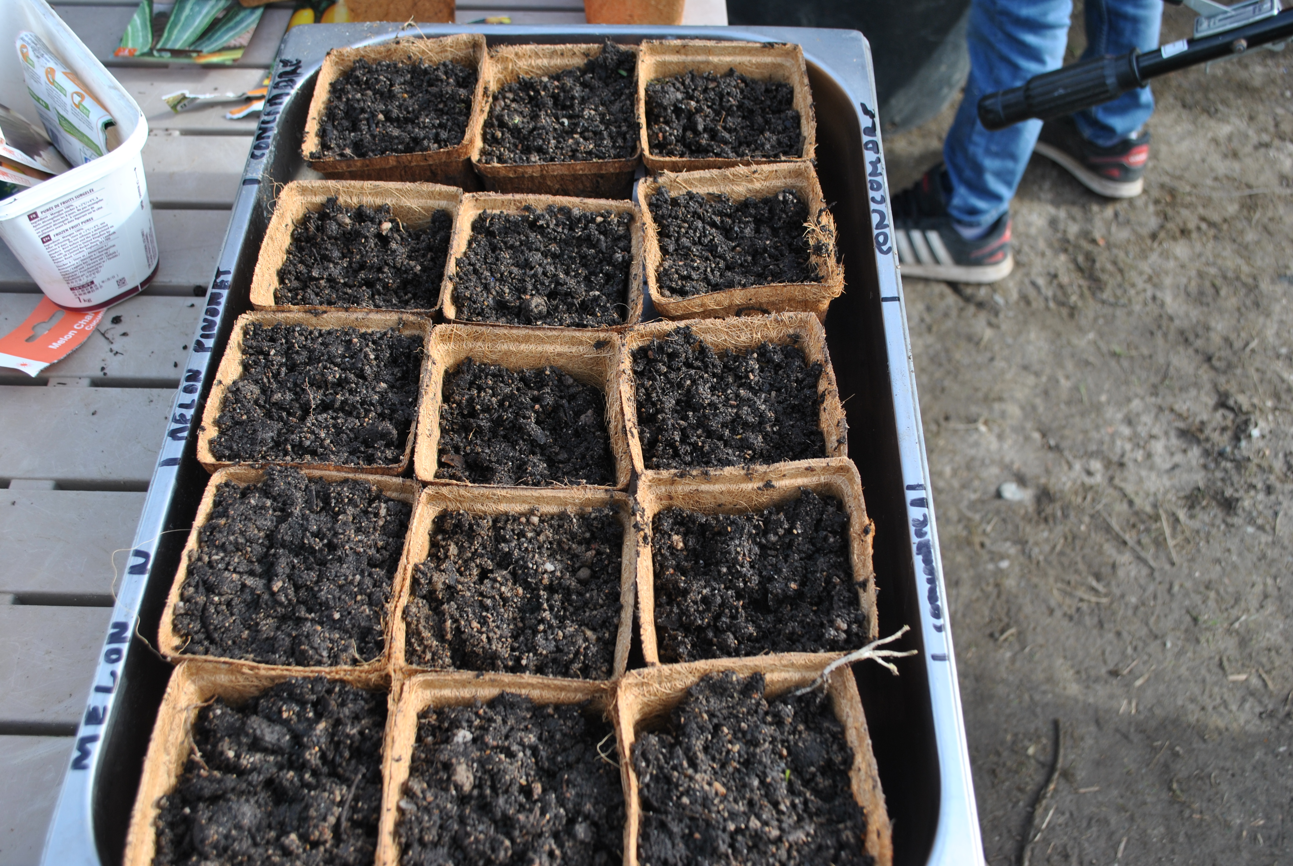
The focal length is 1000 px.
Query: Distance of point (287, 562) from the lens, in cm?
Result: 72.6 centimeters
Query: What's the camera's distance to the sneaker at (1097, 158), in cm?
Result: 146.6 centimeters
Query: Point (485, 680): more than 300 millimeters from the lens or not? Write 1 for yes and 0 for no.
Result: 1
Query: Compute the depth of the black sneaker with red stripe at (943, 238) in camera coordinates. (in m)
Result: 1.393 meters
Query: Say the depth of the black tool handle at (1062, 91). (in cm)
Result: 88.6 centimeters
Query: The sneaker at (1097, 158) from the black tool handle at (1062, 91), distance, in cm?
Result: 65.7 centimeters
